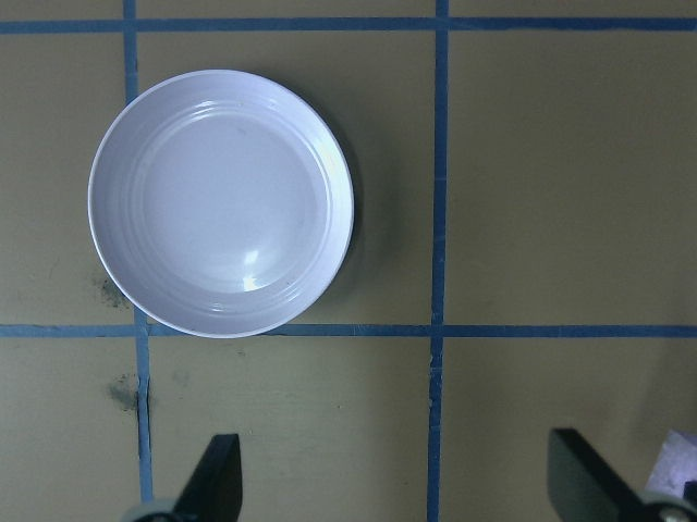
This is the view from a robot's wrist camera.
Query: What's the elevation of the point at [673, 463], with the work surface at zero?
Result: Around 1.6 centimeters.
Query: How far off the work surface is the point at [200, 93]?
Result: Around 1.7 centimeters.
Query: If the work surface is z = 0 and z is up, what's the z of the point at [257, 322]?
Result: Around 1.9 centimeters.
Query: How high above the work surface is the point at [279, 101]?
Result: Around 1.7 centimeters.
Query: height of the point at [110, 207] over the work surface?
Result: Around 1.8 centimeters.
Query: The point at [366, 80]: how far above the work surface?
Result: Around 0.0 centimeters.
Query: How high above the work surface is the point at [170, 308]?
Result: Around 1.7 centimeters.
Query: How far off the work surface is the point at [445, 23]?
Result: Around 0.0 centimeters.
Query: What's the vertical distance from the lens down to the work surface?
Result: Around 40.4 centimeters.
